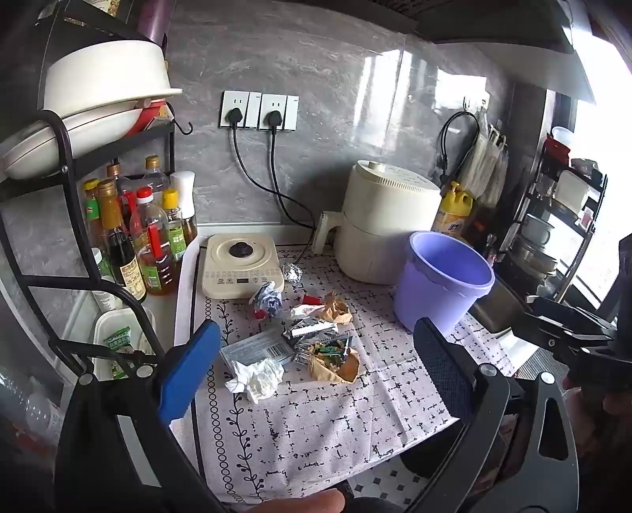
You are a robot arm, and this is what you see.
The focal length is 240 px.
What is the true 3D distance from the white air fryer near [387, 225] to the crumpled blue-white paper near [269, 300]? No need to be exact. About 28 centimeters.
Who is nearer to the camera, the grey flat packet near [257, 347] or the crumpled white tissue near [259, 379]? The crumpled white tissue.
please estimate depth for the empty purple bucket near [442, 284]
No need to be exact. About 36 centimeters.
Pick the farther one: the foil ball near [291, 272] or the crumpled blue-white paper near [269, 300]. The foil ball.
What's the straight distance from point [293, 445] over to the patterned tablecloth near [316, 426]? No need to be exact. About 5 centimeters.
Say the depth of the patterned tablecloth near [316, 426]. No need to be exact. About 28 centimeters.
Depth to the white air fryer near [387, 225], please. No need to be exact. About 49 centimeters.
